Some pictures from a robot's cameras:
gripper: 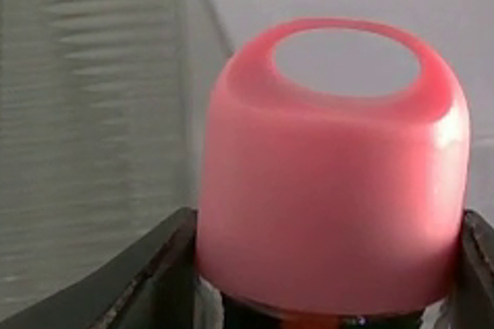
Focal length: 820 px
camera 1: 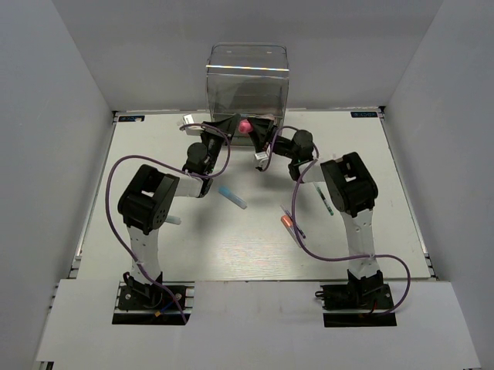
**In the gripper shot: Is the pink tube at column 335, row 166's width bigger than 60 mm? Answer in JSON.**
{"estimate": false}

